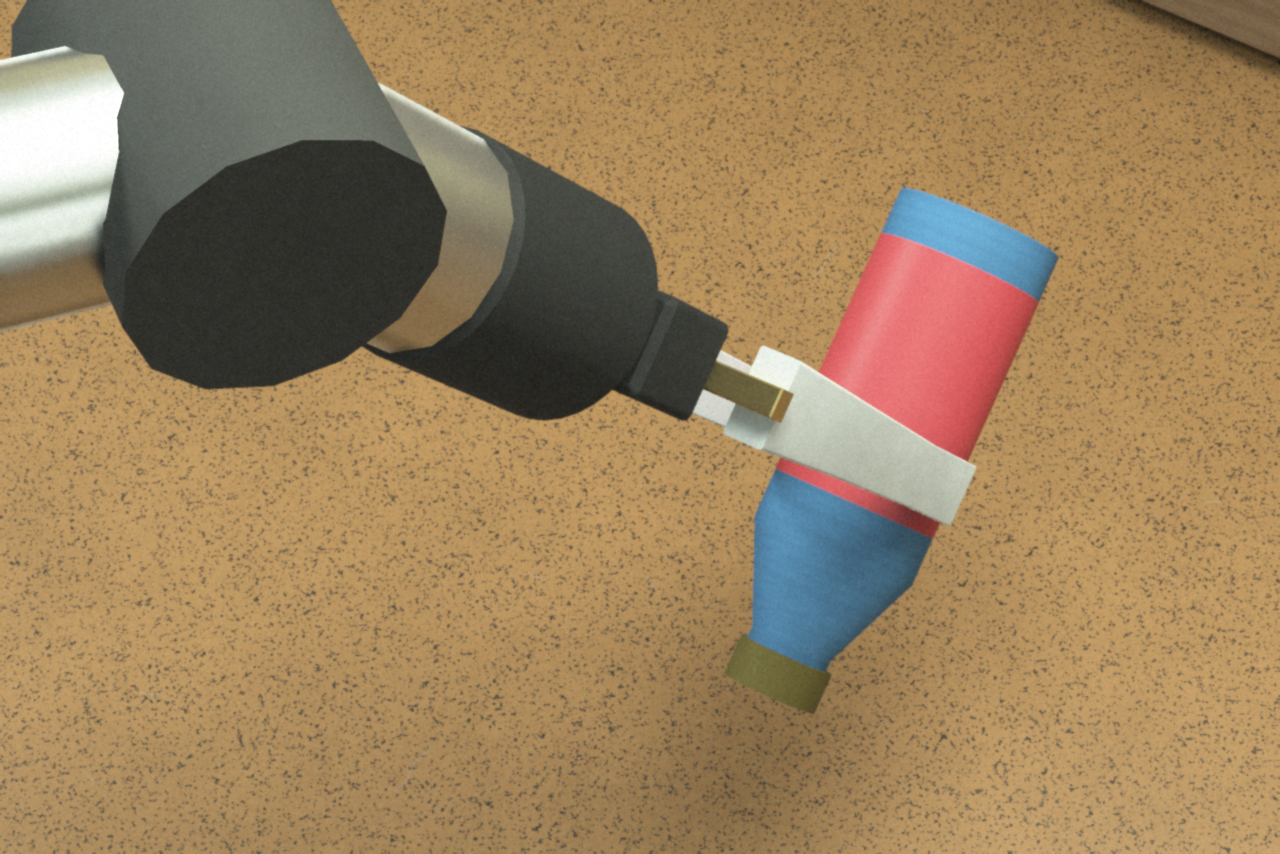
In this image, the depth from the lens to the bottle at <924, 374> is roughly 34 inches.
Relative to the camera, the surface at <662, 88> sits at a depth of 48 inches.
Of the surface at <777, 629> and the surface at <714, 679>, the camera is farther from the surface at <714, 679>.
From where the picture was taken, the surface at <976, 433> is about 35 inches away.
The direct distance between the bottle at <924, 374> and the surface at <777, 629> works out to 3 inches.
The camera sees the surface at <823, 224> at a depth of 46 inches.
